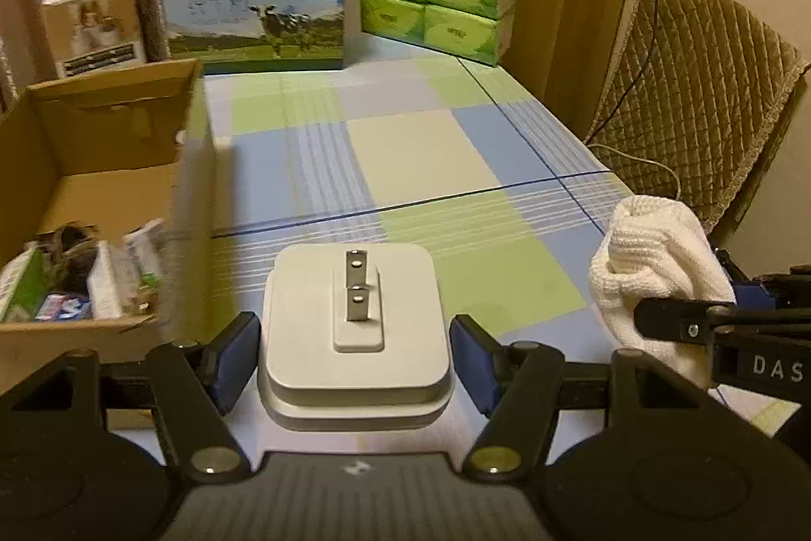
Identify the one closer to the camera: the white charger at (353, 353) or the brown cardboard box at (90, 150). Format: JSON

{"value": "white charger"}

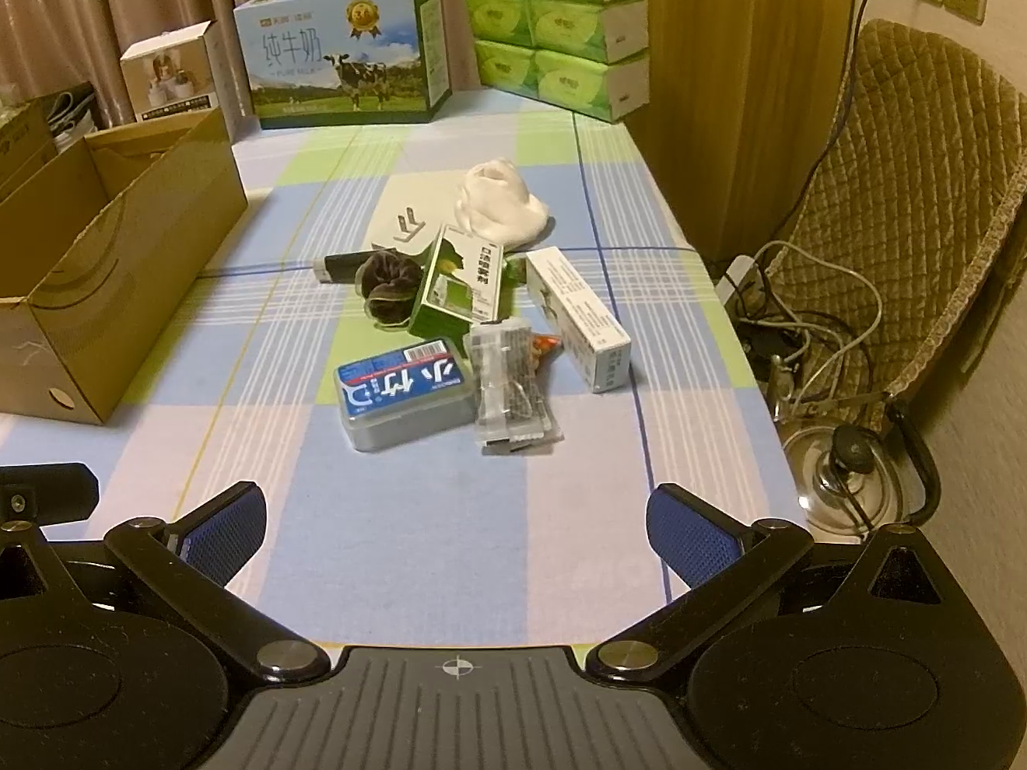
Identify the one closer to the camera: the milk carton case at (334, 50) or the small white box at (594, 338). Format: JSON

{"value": "small white box"}

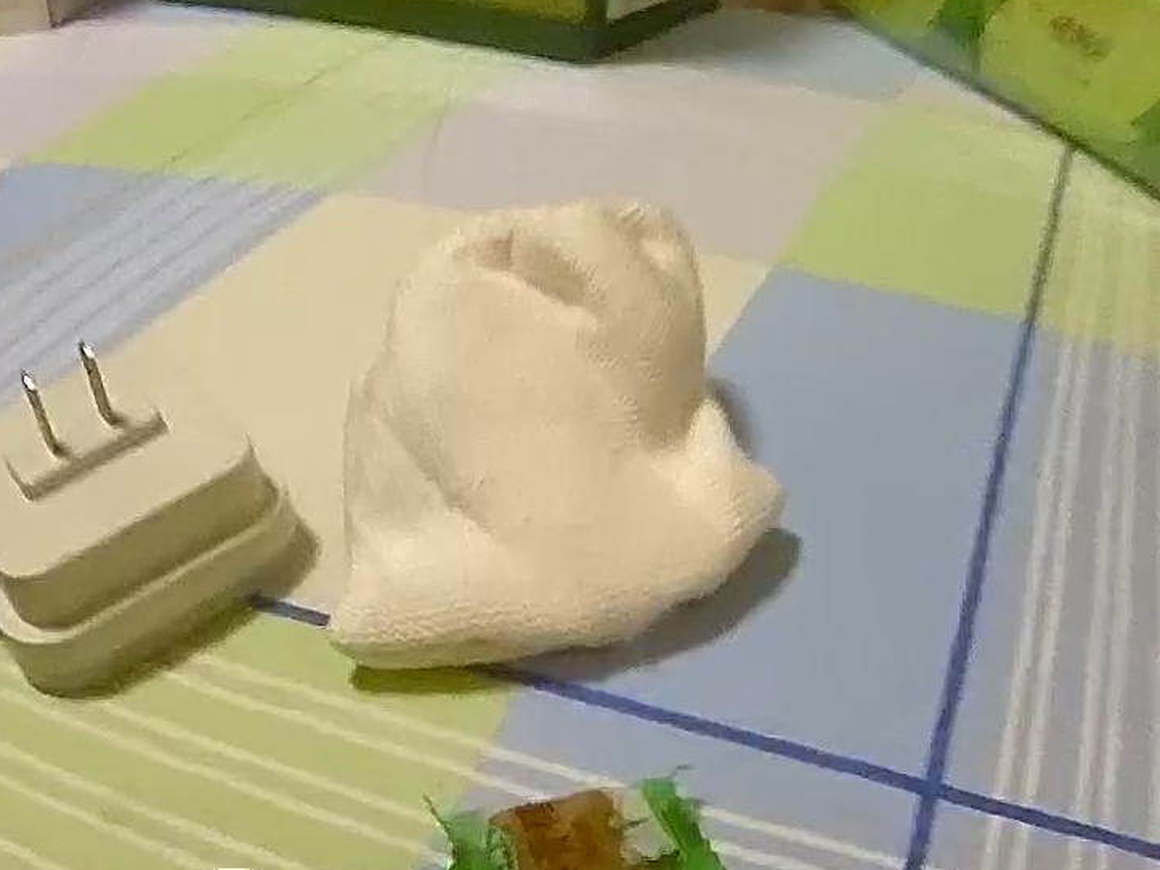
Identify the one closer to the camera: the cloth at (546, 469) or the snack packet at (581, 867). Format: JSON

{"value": "snack packet"}

